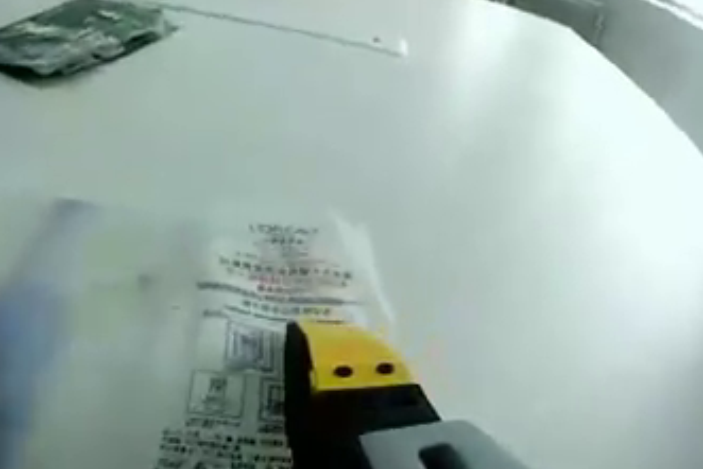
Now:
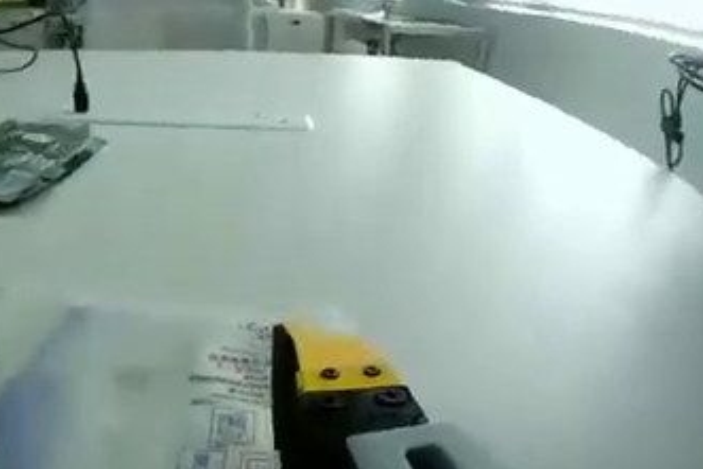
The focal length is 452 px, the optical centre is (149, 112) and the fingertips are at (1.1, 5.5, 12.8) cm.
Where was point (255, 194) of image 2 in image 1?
[319, 108]
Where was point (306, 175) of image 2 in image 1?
[380, 100]
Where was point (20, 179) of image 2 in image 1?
[68, 52]
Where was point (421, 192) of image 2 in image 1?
[499, 150]
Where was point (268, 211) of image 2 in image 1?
[326, 129]
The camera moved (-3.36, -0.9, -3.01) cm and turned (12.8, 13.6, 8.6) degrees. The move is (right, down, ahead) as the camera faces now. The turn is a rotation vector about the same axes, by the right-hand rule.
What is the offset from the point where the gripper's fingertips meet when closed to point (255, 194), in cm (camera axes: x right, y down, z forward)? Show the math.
In image 1: (319, 108)
Lens distortion: small
With the camera's turn undone = (319, 108) rotated by (-12.8, -13.6, -8.6) degrees = (211, 191)
Shift in x = 211 - 255 = -44 px
Pixels from centre = 211 - 149 = 62 px
Depth = (focal length · move right - pixels from centre · move ahead) / shift = (452 · (-3.36) - 62 · (-3.01)) / (-44) = (-1518.72 - (-186.62)) / (-44) = -1332.1 / (-44) = 30.3 cm
Right of the camera ≈ 7.4 cm
Down from the camera ≈ 5.7 cm
Offset = (right, down, depth) - fingertips = (7.4, 5.7, 30.3) - (1.1, 5.5, 12.8) = (6.3, 0.2, 17.5) cm
Between the fingers? no
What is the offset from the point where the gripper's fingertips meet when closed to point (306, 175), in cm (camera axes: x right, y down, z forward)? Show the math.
In image 1: (380, 100)
Lens distortion: too large to triangulate
Estimated depth ≈ 33.1 cm
Right of the camera ≈ 12.1 cm
Down from the camera ≈ 4.8 cm
Offset = (right, down, depth) - fingertips = (12.1, 4.8, 33.1) - (1.1, 5.5, 12.8) = (11.0, -0.7, 20.3) cm
Between the fingers? no
